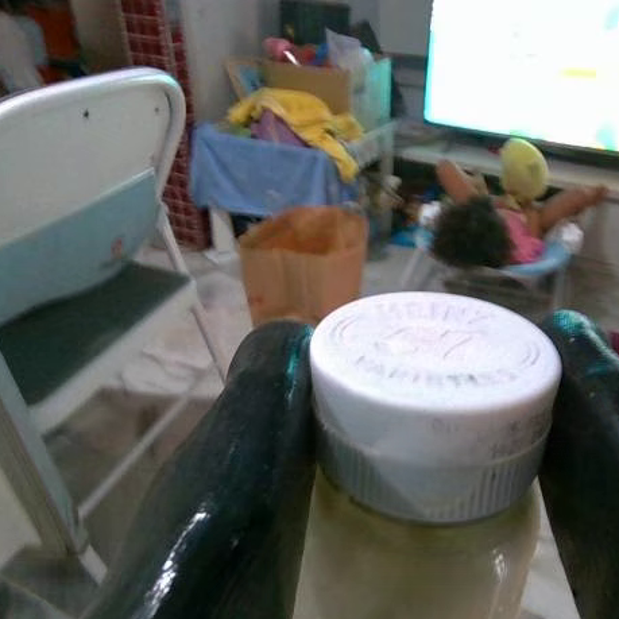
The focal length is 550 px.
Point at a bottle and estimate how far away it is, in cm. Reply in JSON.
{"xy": [436, 385], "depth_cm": 6.9}
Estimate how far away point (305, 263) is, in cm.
119.2
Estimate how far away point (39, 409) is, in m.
0.69
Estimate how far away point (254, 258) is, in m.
1.22
